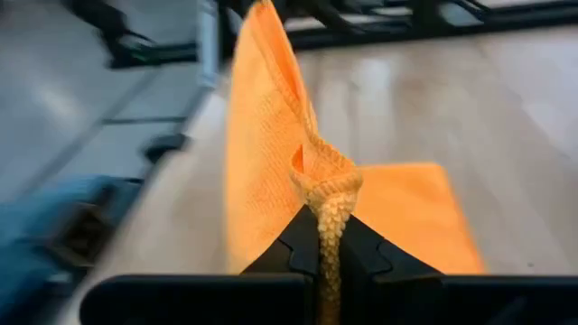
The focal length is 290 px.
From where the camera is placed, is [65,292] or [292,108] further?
[65,292]

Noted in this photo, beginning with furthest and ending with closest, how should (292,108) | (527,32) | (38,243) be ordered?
(527,32), (38,243), (292,108)

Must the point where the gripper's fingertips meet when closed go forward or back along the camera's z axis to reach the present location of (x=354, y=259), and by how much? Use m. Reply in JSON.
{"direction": "back", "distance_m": 0.042}

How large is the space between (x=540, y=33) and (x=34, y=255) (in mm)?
698

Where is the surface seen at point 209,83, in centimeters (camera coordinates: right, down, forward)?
(-13.8, -13.8, 49.7)

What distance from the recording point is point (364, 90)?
0.410 meters

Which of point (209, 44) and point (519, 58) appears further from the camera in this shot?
point (209, 44)

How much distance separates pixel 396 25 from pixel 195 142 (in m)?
0.399

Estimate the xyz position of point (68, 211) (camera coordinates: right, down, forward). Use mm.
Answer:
(-186, 39, 241)

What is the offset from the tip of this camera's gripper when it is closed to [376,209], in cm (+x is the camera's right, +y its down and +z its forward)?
(6.3, 2.1, 14.2)

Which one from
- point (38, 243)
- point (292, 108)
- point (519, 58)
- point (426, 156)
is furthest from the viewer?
point (519, 58)

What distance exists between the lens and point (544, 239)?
0.711ft

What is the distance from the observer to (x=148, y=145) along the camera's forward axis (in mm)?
378

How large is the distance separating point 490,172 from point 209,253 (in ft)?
0.878

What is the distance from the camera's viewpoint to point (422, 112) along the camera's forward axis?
35.5 centimetres

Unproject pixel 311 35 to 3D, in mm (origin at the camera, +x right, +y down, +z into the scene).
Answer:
(37, -238, 539)

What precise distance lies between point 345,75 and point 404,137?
17.2 centimetres

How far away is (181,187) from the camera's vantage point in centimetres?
32.2

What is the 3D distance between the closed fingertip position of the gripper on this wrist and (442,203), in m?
0.183

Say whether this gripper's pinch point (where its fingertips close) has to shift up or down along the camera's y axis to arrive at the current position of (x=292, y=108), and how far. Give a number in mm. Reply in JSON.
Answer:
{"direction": "up", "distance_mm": 47}

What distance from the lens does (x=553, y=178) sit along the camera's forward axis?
0.838 feet

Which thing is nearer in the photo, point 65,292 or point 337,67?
point 65,292

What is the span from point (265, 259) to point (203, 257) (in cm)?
20.9

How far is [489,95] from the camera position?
1.178ft

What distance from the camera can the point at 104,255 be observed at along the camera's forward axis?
0.869ft

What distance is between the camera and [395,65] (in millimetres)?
452

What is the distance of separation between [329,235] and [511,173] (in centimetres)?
26.6
